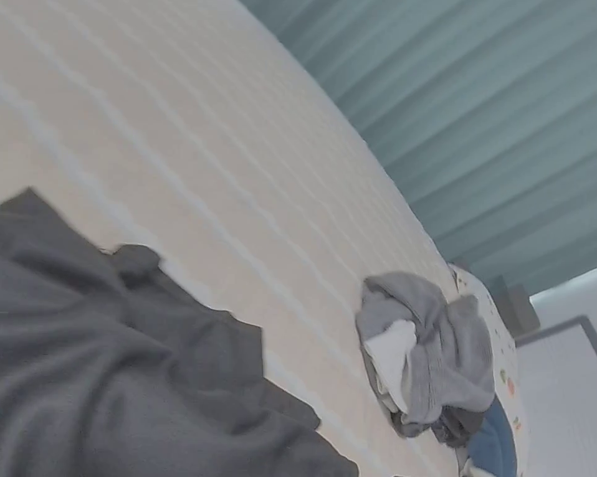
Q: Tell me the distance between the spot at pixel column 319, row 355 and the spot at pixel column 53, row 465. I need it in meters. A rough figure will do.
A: around 0.26 m
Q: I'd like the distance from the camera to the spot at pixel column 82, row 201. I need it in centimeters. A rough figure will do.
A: around 20 cm
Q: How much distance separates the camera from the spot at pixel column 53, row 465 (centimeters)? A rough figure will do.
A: around 8 cm
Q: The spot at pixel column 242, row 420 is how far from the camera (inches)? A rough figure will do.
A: around 7 in
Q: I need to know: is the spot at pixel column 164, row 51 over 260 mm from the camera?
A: yes
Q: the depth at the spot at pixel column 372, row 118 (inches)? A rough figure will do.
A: around 58 in
